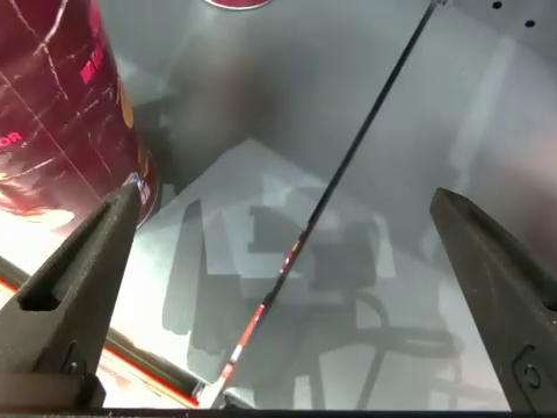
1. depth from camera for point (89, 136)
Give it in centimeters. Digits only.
11.3
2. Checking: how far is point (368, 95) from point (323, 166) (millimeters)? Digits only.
64
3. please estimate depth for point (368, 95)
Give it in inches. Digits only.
10.0
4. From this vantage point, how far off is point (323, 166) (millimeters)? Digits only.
230
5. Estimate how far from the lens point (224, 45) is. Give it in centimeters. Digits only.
24.5
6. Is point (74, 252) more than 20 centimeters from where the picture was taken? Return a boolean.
False
